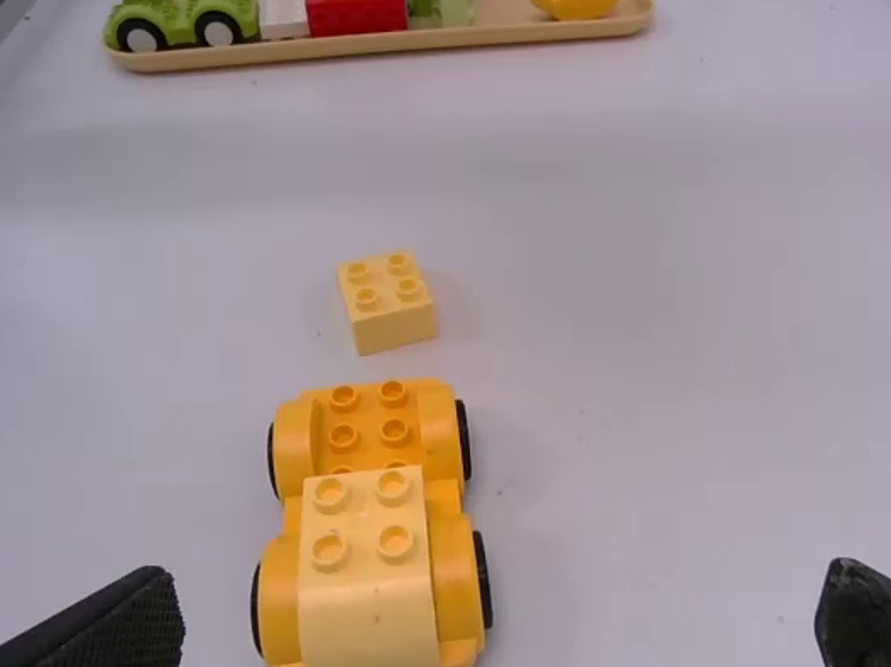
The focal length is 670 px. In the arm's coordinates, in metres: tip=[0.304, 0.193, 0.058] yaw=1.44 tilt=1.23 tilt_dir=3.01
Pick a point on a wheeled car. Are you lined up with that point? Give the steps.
Wheeled car: pixel (369, 593)
Spot straight below the gripper: below the image
Offset right in the image ≈ -0.030 m
Offset up in the image ≈ 0.029 m
Image right, in the arm's axes = (cos(yaw), sin(yaw)) = (cos(1.44), sin(1.44)) = (0.130, 0.991)
Image up, in the arm's axes = (-sin(yaw), cos(yaw)) = (-0.991, 0.130)
Move = offset right · image right + offset up · image up = -0.030 · (0.130, 0.991) + 0.029 · (-0.991, 0.130) = (-0.033, -0.026) m
New position = tip + move = (0.304, 0.193) + (-0.033, -0.026) = (0.271, 0.167) m
Distance to move = √((-0.033)² + (-0.026)²) = 0.042 m
Lined up (within 0.02 m)? 0.042 ≥ 0.02, so no
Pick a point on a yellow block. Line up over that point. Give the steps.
Yellow block: pixel (391, 303)
Spot straight below the gripper: below the image
Offset right in the image ≈ -0.039 m
Offset up in the image ≈ 0.151 m
Image right, in the arm's axes = (cos(yaw), sin(yaw)) = (cos(1.44), sin(1.44)) = (0.130, 0.991)
Image up, in the arm's axes = (-sin(yaw), cos(yaw)) = (-0.991, 0.130)
Move = offset right · image right + offset up · image up = -0.039 · (0.130, 0.991) + 0.151 · (-0.991, 0.130) = (-0.155, -0.019) m
New position = tip + move = (0.304, 0.193) + (-0.155, -0.019) = (0.149, 0.174) m
Distance to move = √((-0.155)² + (-0.019)²) = 0.156 m
Lined up before the move (within 0.02 m)? 0.156 ≥ 0.02, so no
